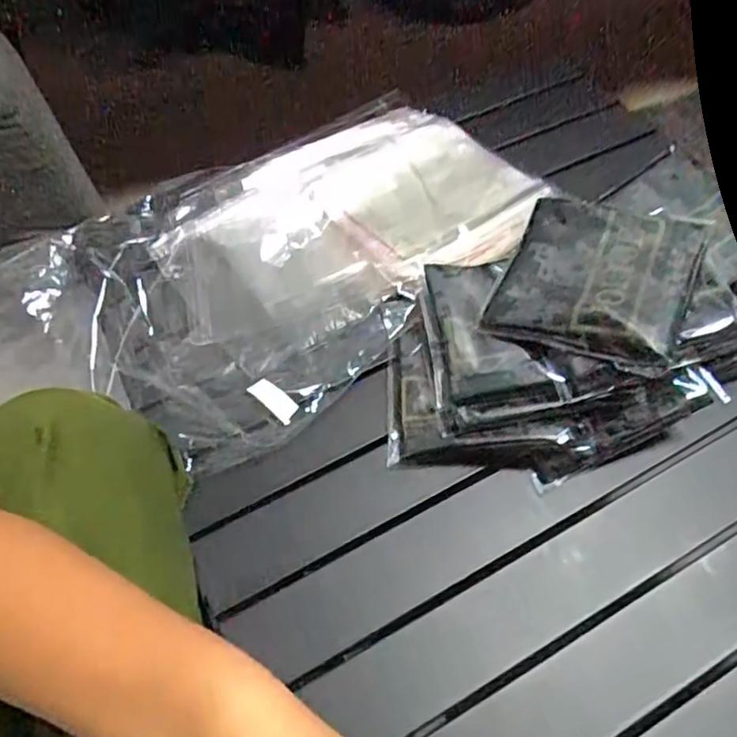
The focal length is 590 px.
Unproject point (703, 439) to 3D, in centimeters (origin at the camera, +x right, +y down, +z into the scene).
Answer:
(24.9, 5.3, 43.5)

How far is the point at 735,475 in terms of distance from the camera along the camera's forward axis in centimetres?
42.1

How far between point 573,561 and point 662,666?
0.076m

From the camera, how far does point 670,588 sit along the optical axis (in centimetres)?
38.1

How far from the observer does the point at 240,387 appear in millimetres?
463

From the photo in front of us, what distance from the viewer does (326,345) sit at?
47.6 cm

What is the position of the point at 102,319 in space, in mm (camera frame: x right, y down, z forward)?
(-214, -40, 471)

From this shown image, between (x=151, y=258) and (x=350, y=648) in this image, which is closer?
(x=350, y=648)

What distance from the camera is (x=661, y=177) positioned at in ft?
1.597

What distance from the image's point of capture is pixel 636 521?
0.407m

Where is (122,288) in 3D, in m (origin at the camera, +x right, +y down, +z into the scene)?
(-0.198, -0.064, 0.471)

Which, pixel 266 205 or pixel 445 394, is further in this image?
pixel 266 205

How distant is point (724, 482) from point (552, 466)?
12.3cm

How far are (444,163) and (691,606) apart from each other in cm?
42.3

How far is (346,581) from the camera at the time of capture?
0.393 meters

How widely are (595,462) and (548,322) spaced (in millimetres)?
107

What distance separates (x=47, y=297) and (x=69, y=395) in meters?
0.152

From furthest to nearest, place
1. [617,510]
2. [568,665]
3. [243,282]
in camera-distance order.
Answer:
[243,282] → [617,510] → [568,665]

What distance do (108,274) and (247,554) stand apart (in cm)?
25.1

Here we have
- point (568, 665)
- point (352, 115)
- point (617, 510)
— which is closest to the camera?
point (568, 665)

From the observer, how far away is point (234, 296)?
498 millimetres

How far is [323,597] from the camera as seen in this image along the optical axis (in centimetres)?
38.7

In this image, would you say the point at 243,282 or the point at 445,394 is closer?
the point at 445,394
